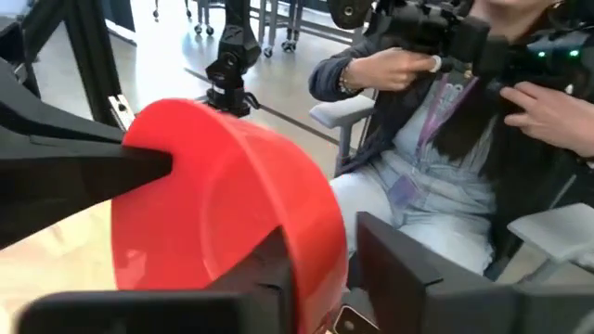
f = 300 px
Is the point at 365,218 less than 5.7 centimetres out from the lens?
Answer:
no
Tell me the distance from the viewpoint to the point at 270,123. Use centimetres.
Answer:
about 238.2 centimetres
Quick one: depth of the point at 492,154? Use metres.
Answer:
about 0.576 metres
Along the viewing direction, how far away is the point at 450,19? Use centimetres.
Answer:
about 44.9 centimetres
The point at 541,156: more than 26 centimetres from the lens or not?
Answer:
yes
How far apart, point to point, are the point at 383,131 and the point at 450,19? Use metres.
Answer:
about 0.298 metres
